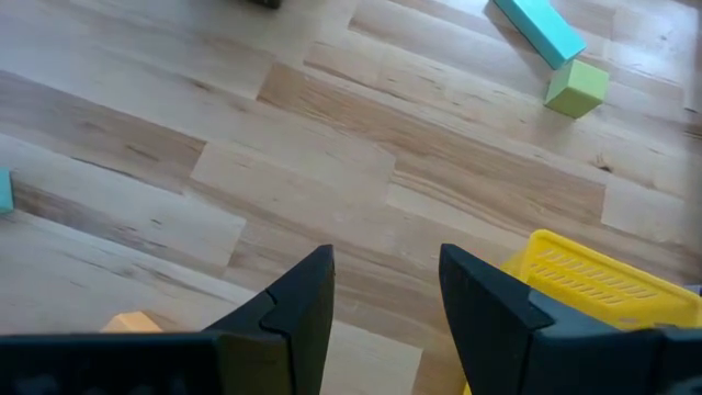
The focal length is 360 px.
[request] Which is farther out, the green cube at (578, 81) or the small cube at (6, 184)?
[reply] The green cube
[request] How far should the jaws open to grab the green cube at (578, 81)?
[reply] Approx. 4.2 cm
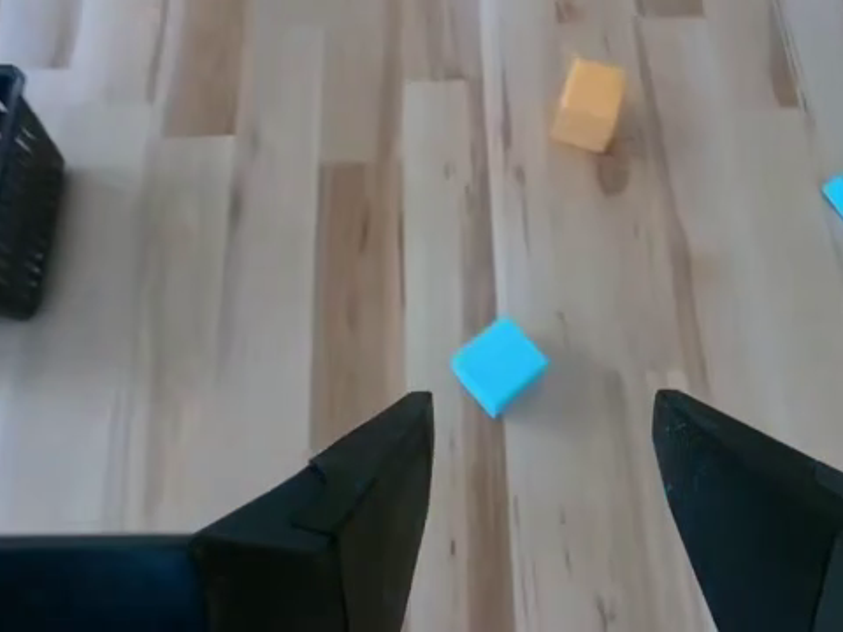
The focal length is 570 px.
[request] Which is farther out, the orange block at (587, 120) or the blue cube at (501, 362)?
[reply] The orange block
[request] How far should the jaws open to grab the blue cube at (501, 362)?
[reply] Approx. 3.3 cm
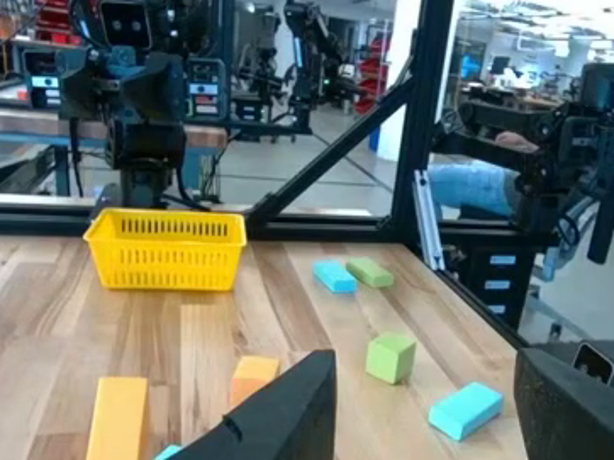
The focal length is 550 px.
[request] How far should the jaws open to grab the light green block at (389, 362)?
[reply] Approx. 3.9 cm
